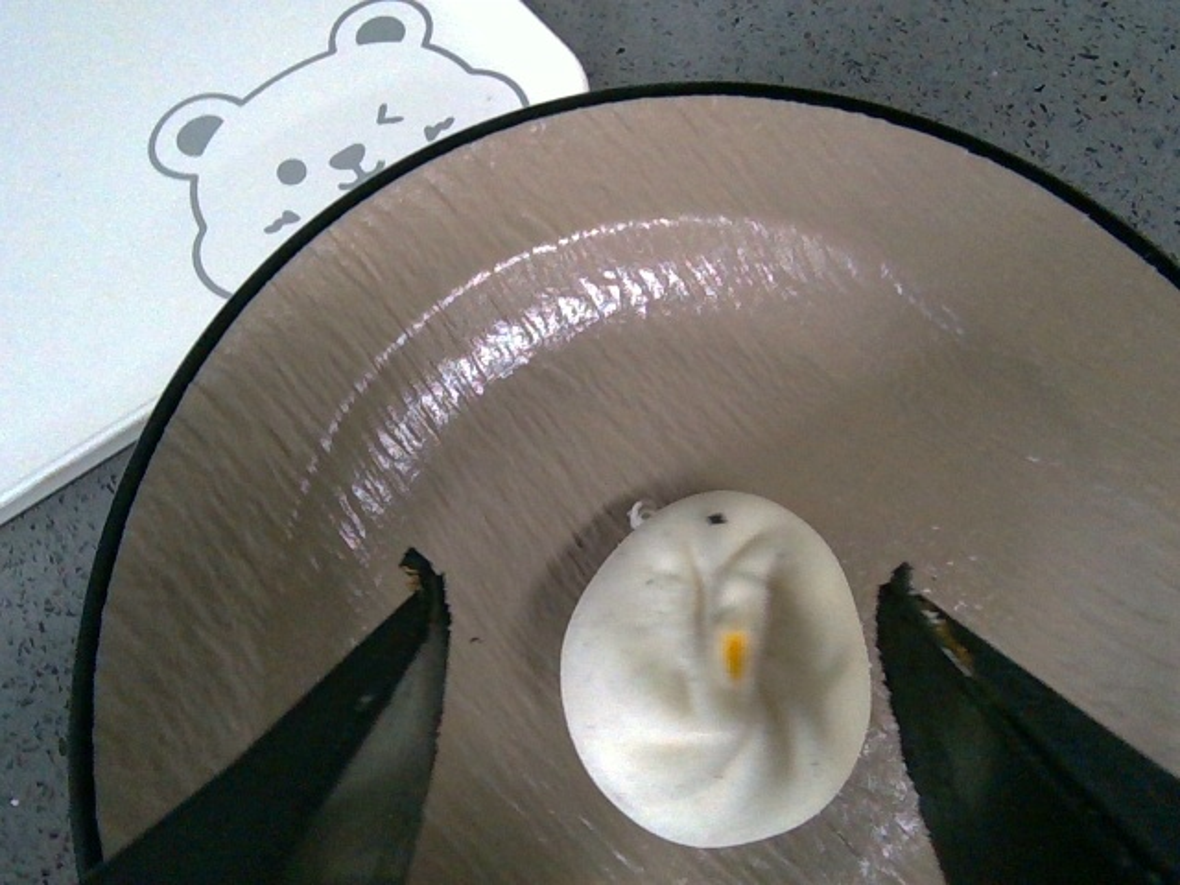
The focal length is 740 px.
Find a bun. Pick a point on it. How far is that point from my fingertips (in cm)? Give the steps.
Where the fingertips would meet: pixel (654, 608), depth ≈ 10.2 cm
Bun: pixel (718, 670), depth ≈ 11.8 cm
Forward = object depth - fingertip depth = 11.8 - 10.2 = 1.6 cm
Right of the fingertips ≈ 1.2 cm
Down from the fingertips ≈ 1.3 cm
Straight-line distance = √(forward² + right² + down²) = √(1.6² + 1.2² + 1.3²) = 2.4 cm
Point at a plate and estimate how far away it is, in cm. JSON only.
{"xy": [738, 314], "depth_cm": 16.8}
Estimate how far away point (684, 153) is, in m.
0.16
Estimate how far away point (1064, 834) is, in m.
0.07
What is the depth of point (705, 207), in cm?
16.5
